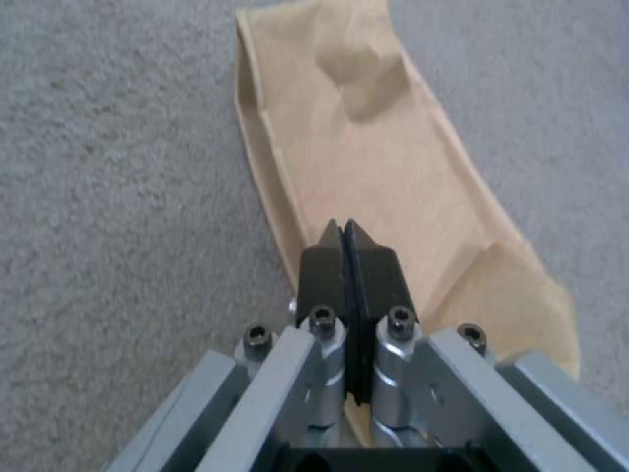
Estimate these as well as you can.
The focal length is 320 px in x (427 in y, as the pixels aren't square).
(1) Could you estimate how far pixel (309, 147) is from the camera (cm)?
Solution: 17.1 cm
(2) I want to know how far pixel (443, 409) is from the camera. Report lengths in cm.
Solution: 7.6 cm
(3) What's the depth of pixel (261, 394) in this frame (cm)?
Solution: 6.9 cm
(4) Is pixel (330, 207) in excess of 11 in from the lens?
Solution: no
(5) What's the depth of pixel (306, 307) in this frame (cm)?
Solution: 9.7 cm
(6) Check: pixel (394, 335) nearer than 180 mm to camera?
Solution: yes
